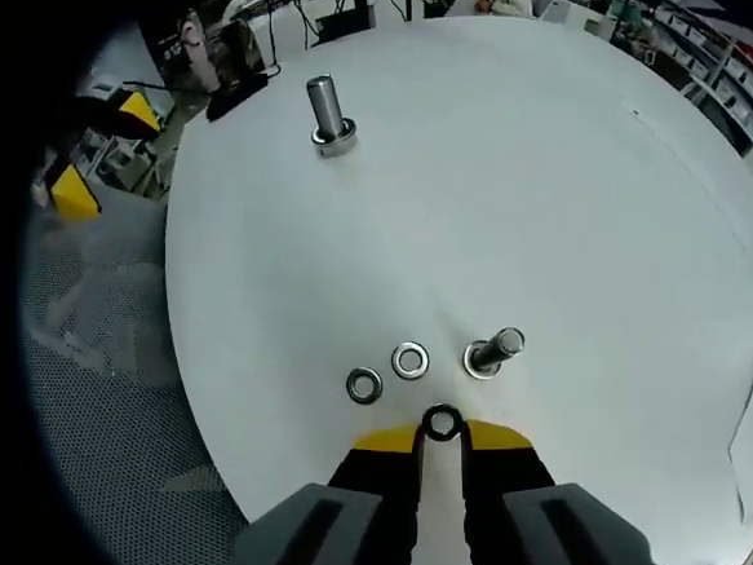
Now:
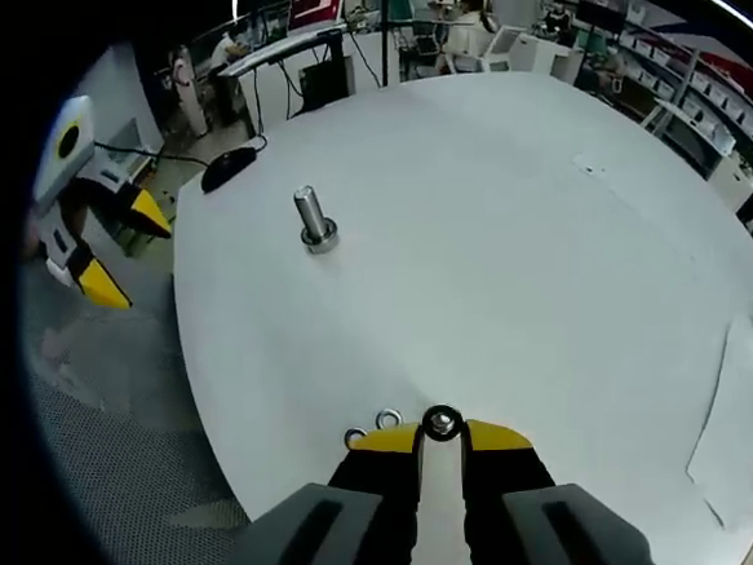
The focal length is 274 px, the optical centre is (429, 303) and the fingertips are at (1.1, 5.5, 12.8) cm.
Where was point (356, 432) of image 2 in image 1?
[364, 375]
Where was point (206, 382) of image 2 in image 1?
[187, 317]
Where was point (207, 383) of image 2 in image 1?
[188, 319]
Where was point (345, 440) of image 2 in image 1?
[348, 384]
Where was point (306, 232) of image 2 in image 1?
[318, 130]
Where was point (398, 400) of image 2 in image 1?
[419, 332]
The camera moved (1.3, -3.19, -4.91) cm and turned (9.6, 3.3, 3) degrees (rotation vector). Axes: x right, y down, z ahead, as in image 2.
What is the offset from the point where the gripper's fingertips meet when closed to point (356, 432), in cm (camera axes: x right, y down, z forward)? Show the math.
Same point in image 1: (364, 375)
Lens distortion: too large to triangulate
Depth: about 18.0 cm
Right of the camera: about -5.3 cm
Down from the camera: about 9.5 cm
From the fingertips = (right, down, depth) - fingertips = (-5.3, 9.5, 18.0) - (1.1, 5.5, 12.8) = (-6.4, 4.0, 5.2) cm
Would the fingertips close on that exact spot? no
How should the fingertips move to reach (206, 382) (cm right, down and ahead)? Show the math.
Same point in image 1: (187, 317)
Lens distortion: significant, but it mostly cancels in the depth
With the camera's turn undone = (187, 317) rotated by (-9.6, -3.3, -3) degrees = (152, 380)
Parallax in x = 152 - 206 = -54 px
Pixels from centre = 152 - 429 = -277 px
Depth = (focal length * move right - pixels from centre * move ahead) / parallax = (274 * 1.3 - (-277) * (-4.91)) / (-54) = (356.2 - 1360.07) / (-54) = -1003.87 / (-54) = 18.6 cm
Right of the camera: about -21.1 cm
Down from the camera: about 7.4 cm
From the fingertips = (right, down, depth) - fingertips = (-21.1, 7.4, 18.6) - (1.1, 5.5, 12.8) = (-22.2, 1.9, 5.8) cm
Would the fingertips close on that exact spot? no
